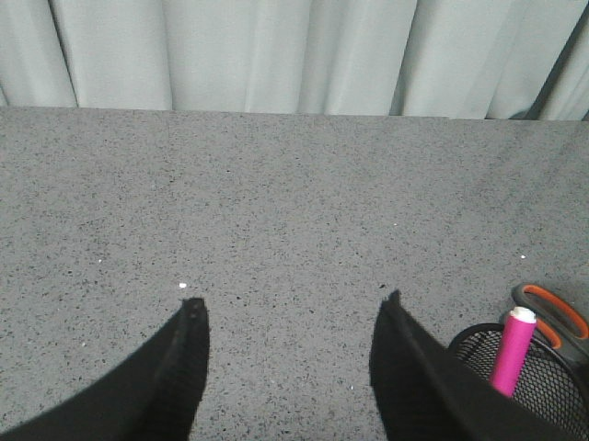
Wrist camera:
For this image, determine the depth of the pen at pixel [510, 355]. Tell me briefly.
The camera is 10.9 inches from the pen at pixel [510, 355].
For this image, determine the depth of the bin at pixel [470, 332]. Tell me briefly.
The camera is 11.4 inches from the bin at pixel [470, 332].
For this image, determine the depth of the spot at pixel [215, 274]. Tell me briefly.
The camera is 15.7 inches from the spot at pixel [215, 274].
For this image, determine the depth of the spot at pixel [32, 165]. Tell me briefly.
The camera is 17.8 inches from the spot at pixel [32, 165].
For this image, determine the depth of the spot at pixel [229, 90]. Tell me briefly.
The camera is 22.1 inches from the spot at pixel [229, 90].
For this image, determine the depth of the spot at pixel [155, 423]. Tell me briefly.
The camera is 2.8 inches from the spot at pixel [155, 423].
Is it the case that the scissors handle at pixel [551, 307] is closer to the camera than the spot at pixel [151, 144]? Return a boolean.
True
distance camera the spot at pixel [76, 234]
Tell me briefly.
The spot at pixel [76, 234] sits about 15.9 inches away.
